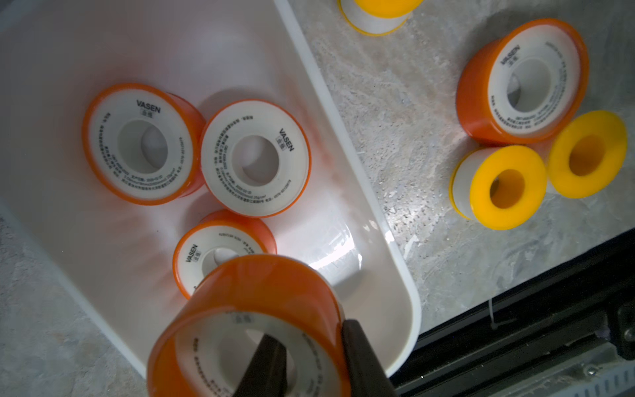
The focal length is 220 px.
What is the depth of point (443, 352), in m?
0.223
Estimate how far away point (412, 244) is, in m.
0.191
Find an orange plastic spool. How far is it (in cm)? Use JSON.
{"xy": [133, 112], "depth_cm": 13.7}
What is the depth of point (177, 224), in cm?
17.8
